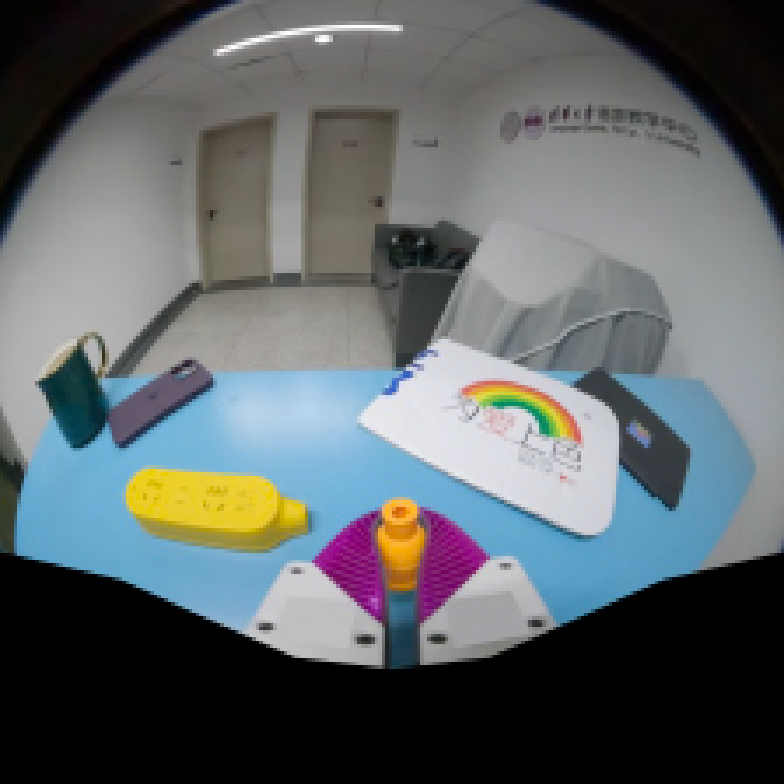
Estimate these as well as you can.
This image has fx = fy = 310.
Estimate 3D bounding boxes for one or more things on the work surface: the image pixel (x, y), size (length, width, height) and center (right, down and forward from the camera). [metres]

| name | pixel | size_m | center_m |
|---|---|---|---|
| yellow power strip | [215, 509] | [0.176, 0.054, 0.033] | [-0.150, 0.097, 0.198] |

